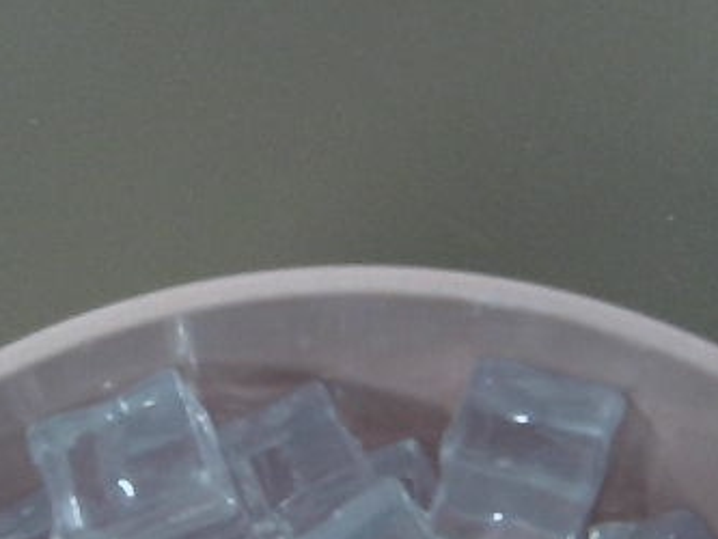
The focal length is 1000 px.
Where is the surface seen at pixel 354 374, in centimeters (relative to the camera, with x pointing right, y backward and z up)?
(-0.1, -14.0, -1.5)

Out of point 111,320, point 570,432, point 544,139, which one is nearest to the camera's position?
point 111,320

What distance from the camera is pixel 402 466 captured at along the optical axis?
14.9 centimetres

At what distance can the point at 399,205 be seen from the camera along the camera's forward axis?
0.227 m

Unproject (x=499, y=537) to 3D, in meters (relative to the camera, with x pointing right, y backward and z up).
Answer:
(0.021, -0.149, -0.040)

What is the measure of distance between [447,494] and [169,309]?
5.3cm

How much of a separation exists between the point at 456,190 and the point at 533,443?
0.312 feet

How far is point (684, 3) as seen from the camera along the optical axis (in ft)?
0.778

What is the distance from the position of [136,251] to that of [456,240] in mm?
71

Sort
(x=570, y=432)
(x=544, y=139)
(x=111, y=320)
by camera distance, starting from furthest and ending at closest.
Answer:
(x=544, y=139), (x=570, y=432), (x=111, y=320)

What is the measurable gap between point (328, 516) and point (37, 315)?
0.100 meters

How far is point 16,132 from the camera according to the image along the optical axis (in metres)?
0.225

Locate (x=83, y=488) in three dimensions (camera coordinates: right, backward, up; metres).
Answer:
(-0.040, -0.141, -0.032)

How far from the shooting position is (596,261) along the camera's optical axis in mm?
227

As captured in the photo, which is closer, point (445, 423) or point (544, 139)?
point (445, 423)

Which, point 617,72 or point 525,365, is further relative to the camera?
point 617,72

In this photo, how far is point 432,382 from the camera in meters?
0.141

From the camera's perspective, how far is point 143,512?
0.144 meters

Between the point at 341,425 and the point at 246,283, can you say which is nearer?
the point at 246,283

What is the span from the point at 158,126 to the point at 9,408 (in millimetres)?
112

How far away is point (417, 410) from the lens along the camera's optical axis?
148 millimetres

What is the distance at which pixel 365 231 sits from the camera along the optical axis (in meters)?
0.225
